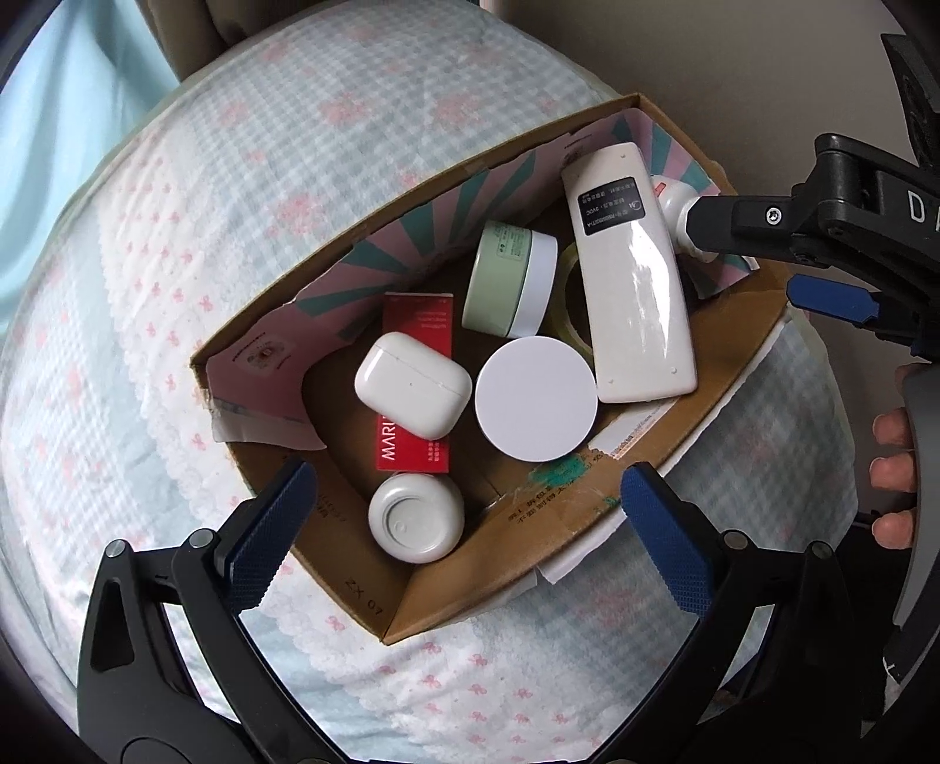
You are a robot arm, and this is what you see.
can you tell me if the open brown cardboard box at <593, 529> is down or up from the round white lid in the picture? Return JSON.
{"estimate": "down"}
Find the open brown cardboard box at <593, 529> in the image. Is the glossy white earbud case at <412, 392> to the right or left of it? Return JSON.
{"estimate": "left"}
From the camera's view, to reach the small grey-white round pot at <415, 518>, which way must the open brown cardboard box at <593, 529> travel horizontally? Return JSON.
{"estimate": "left"}
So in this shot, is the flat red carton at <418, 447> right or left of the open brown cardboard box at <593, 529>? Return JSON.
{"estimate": "left"}
